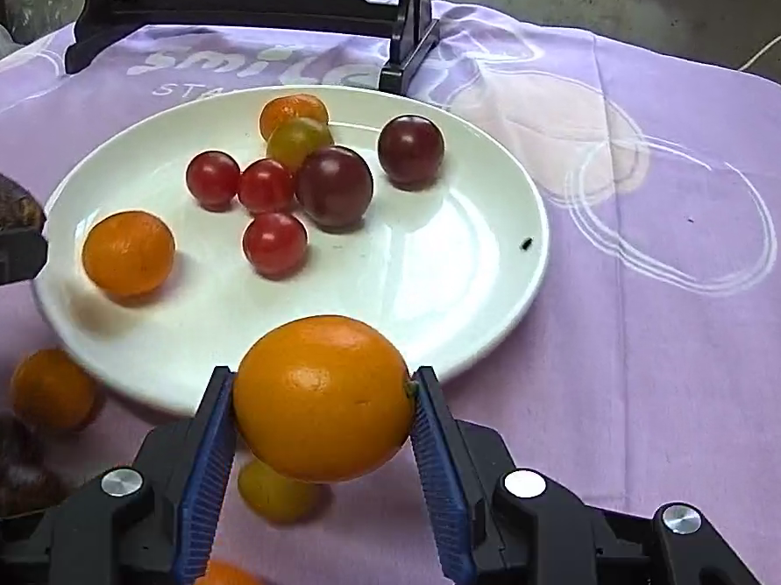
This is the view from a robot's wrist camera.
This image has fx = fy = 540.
[request] Relative to the red tomato at pixel 276,239, does the orange at pixel 324,409 belong to the background or the foreground of the shot?
[reply] the foreground
[request] If a flash went off at the camera, which object would its light reach last, the red tomato at pixel 276,239 or the orange at pixel 324,409?
[reply] the red tomato
[request] In a Cartesian frame with y pointing up over the image, would subtracting the y of the orange at pixel 324,409 from the y of the red tomato at pixel 276,239 give a negative or positive number?
[reply] positive
